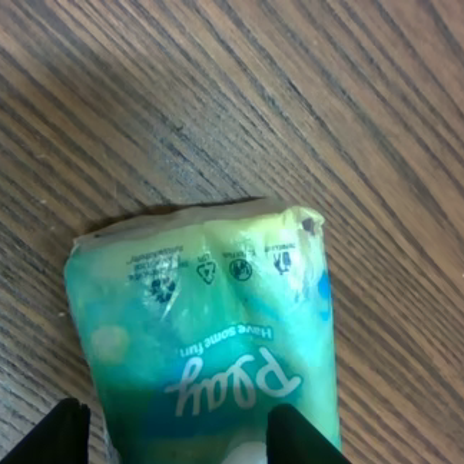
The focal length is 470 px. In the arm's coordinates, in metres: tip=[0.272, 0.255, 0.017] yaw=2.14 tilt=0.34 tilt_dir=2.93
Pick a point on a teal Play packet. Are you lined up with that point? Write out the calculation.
Teal Play packet: pixel (201, 344)
Spot straight below the gripper: (188, 426)
Error right in the image ≈ 0.002 m
Error up in the image ≈ 0.018 m
Image right, in the arm's axes = (cos(yaw), sin(yaw)) = (cos(2.14), sin(2.14)) = (-0.539, 0.842)
Image up, in the arm's axes = (-sin(yaw), cos(yaw)) = (-0.842, -0.539)
Move = error right * image right + error up * image up = 0.002 * (-0.539, 0.842) + 0.018 * (-0.842, -0.539) = (-0.016, -0.008) m
New position = tip + move = (0.272, 0.255) + (-0.016, -0.008) = (0.256, 0.247) m
Distance to move = sqrt((-0.016)^2 + (-0.008)^2) = 0.018 m
Lined up (within 0.02 m)? 0.018 < 0.02, so yes
